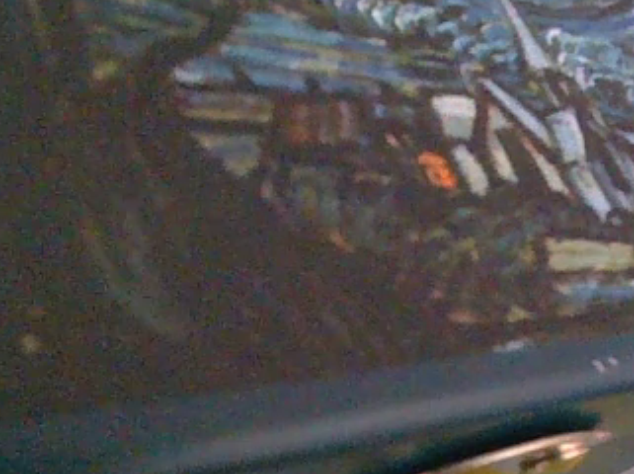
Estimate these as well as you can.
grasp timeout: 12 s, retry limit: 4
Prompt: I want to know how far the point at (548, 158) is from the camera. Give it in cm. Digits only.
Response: 6.3

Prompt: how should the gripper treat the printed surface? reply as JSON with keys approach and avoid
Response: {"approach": "move in slowly and use light grip force", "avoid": "scraping the printed artwork"}

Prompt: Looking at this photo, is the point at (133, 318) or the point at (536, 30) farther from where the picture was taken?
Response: point at (536, 30)

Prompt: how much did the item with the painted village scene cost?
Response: Can't tell the price from the photo.

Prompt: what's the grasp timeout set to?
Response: The grasp timeout is 12 s.

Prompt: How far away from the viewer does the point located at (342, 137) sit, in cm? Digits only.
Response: 5.7

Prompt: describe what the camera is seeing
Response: A blurry, grainy close-up of a dark surface printed with a painterly village and a pointed steeple, with a smooth dark blue-grey edge below it and a shiny gold-toned bit at the bottom right.

